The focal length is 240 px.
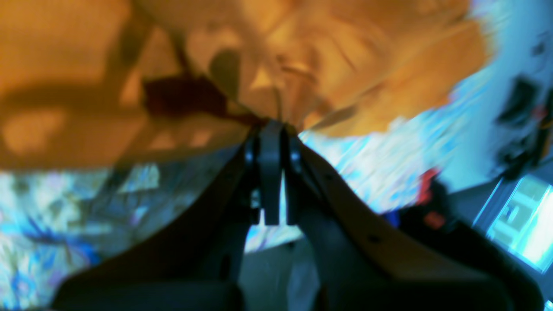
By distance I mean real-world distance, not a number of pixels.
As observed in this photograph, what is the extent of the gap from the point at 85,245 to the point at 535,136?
77.3cm

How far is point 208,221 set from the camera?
6.3cm

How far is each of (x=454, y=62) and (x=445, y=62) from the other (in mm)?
18

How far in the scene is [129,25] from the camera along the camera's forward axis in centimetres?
10.7

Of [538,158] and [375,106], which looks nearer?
[375,106]

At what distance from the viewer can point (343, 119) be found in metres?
0.18

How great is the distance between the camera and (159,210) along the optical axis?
0.15m

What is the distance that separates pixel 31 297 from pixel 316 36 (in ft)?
0.74

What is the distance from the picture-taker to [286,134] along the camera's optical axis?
0.10 m

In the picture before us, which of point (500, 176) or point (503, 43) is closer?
point (503, 43)

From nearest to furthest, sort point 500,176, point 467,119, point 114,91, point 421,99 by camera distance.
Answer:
point 114,91 → point 421,99 → point 467,119 → point 500,176

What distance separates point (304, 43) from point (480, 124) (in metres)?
0.35

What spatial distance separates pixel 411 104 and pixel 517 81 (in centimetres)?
27.8

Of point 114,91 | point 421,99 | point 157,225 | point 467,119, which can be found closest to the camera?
point 114,91

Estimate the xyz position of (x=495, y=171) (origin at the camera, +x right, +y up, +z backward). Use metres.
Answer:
(0.421, -0.031, -0.447)

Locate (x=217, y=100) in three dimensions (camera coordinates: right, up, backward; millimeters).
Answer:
(-32, 31, -132)

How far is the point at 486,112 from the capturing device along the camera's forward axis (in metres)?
0.34

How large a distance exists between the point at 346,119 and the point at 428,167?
0.686ft

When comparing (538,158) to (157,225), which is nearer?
(157,225)

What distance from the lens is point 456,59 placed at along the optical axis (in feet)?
0.76

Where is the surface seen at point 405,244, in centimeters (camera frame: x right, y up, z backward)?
(3.1, -2.1, -5.7)

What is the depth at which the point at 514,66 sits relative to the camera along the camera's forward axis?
0.33 metres

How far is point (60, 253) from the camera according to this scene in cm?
12.9
